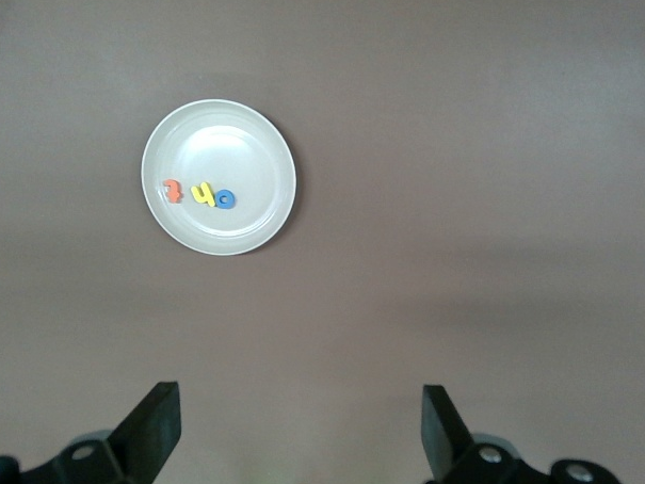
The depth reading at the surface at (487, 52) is 50.9cm.
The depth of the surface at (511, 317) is 58.6cm.
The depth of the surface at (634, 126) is 52.2cm.
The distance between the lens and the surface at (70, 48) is 52.5cm.
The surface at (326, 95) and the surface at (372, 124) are 6.9cm apart.
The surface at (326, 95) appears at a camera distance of 52.7cm.
